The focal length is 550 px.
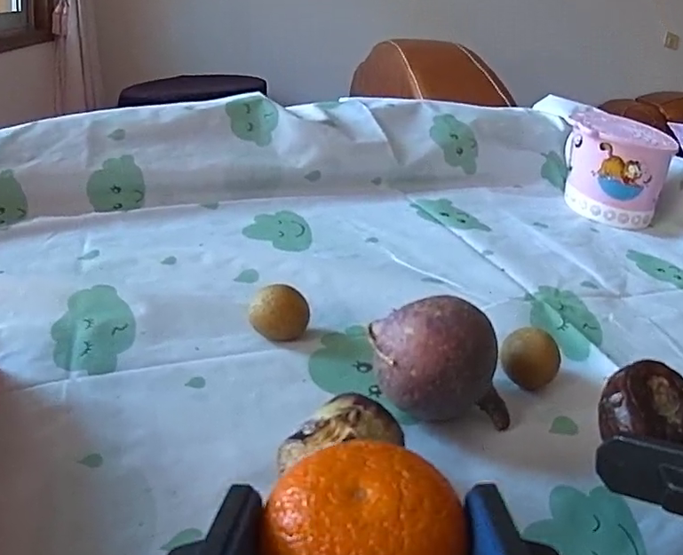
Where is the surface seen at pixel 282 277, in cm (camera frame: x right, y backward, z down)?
(-3.2, -29.2, 0.0)

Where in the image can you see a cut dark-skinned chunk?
[342,429]

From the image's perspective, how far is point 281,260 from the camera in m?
0.308

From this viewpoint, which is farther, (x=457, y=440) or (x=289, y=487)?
(x=457, y=440)

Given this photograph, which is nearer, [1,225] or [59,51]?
[1,225]

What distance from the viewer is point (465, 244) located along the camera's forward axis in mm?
350

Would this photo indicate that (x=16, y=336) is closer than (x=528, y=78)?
Yes

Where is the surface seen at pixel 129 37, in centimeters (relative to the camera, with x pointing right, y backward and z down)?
(-98.3, -223.8, -115.1)

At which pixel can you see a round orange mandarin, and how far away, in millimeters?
(364, 539), 94 millimeters

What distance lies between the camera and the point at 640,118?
7.194 feet

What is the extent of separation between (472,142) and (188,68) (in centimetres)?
222.6

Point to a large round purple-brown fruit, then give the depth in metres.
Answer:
[434, 357], 0.182 metres

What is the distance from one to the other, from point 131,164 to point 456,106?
304mm

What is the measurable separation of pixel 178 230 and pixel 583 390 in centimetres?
26.1

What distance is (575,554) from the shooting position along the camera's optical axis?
14.7 centimetres

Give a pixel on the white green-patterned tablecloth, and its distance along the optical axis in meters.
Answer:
[200, 215], 0.368 meters

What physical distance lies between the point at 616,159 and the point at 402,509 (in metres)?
0.400

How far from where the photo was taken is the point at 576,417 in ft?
0.681

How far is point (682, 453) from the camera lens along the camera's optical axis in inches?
4.55

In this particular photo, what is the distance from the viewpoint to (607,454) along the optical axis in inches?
5.22

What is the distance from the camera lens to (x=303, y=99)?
2473 millimetres
